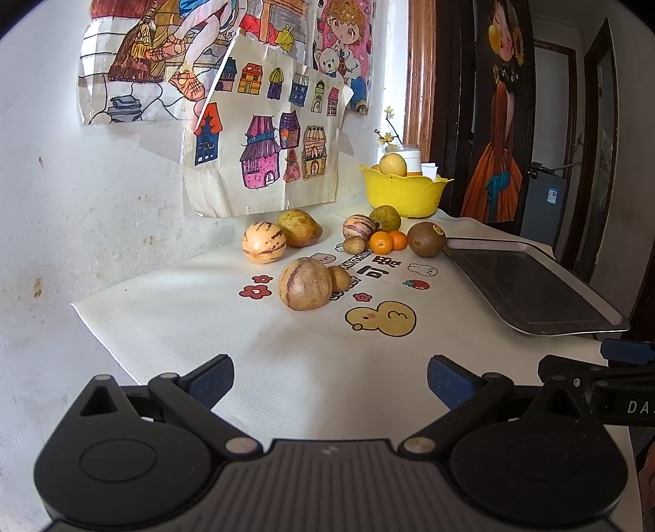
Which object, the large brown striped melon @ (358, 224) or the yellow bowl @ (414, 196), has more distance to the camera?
The yellow bowl

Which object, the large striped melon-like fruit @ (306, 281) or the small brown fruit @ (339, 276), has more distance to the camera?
The small brown fruit

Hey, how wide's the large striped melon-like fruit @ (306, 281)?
1.9 inches

